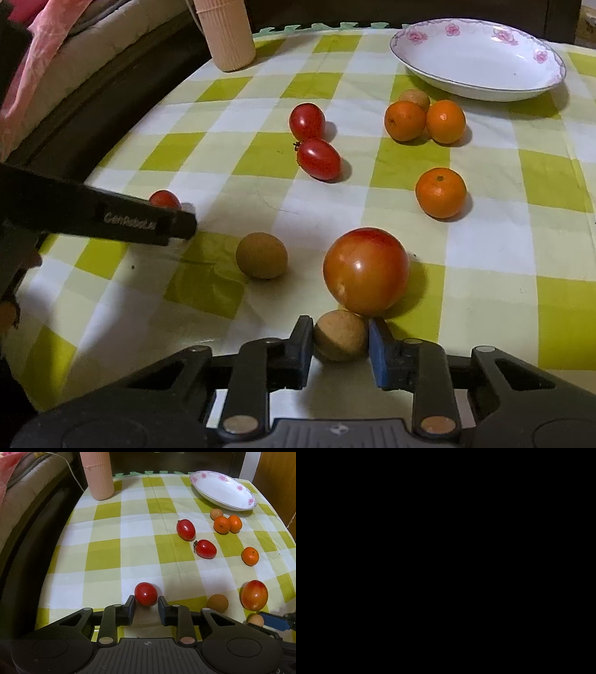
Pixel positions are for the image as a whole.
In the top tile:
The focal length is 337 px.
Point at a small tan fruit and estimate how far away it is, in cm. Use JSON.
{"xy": [341, 335], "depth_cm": 14.3}
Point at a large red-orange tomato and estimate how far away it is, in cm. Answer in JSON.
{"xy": [366, 270], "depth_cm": 15.5}
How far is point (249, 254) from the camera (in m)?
0.189
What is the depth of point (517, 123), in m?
0.255
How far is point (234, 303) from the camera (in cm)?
19.1
